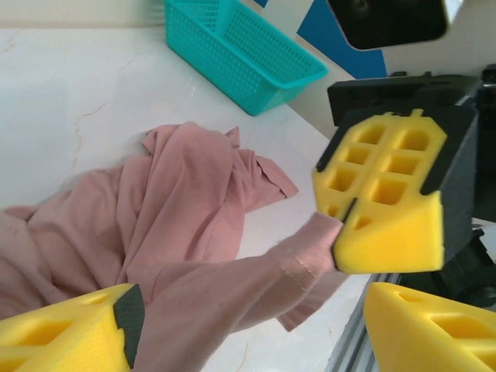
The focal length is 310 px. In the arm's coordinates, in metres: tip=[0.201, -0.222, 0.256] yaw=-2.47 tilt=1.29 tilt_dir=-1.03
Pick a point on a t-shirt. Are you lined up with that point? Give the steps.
T-shirt: at (179, 225)
Spot straight below the gripper: below the picture
Offset right in the picture ≈ -0.002 m
Offset up in the picture ≈ 0.173 m
Picture right, in the arm's axes = (cos(yaw), sin(yaw)) = (cos(-2.47), sin(-2.47)) = (-0.783, -0.622)
Picture up, in the arm's axes = (-sin(yaw), cos(yaw)) = (0.622, -0.783)
Move = offset right × picture right + offset up × picture up = -0.002 × (-0.783, -0.622) + 0.173 × (0.622, -0.783) = (0.109, -0.134) m
Goal = tip + move = (0.201, -0.222) + (0.109, -0.134) = (0.310, -0.356) m
Length of the move = √(0.109² + (-0.134)²) = 0.173 m
Lined up (within 0.02 m)? 0.173 ≥ 0.02, so no
